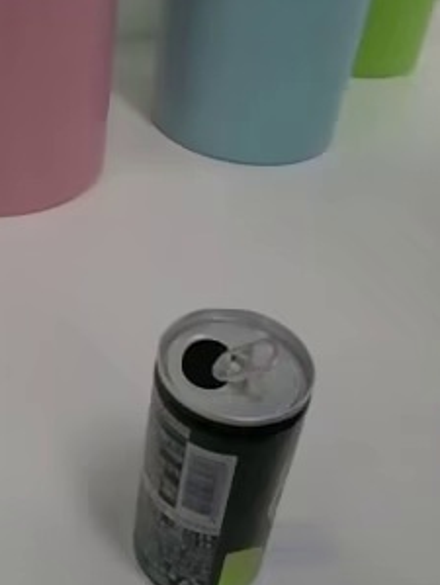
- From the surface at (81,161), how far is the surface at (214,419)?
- They're about 0.296 meters apart.
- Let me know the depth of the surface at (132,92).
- Approximately 0.651 meters.
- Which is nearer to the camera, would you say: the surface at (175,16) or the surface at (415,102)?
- Pretty sure it's the surface at (175,16).
